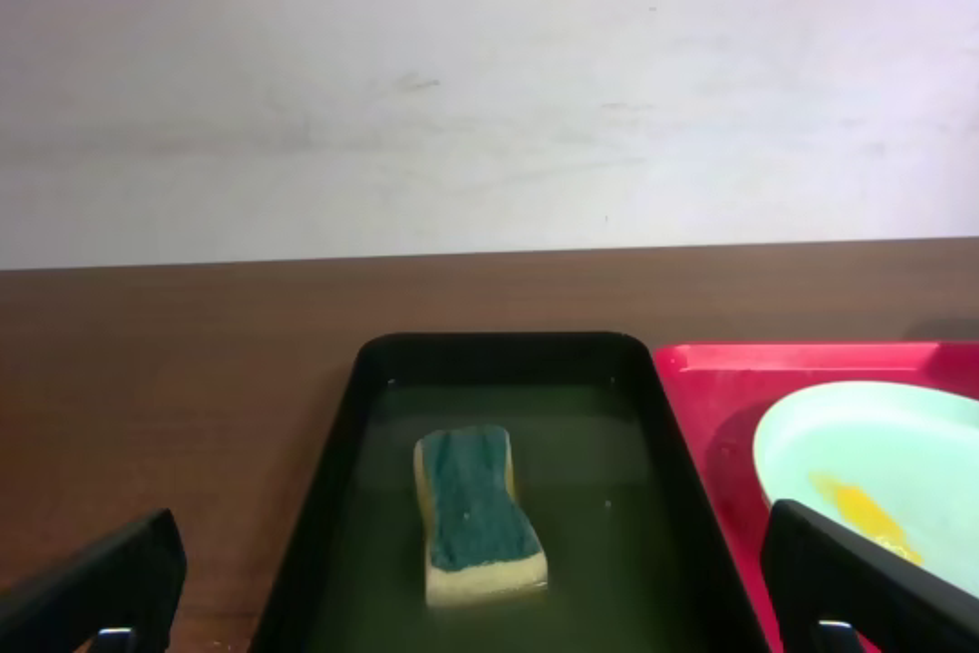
Prompt: Assuming camera axes x forward, y left, z up, what's the position vector of the sponge with respect to the gripper fingertips, in millimetres?
Response: (163, -5, -65)

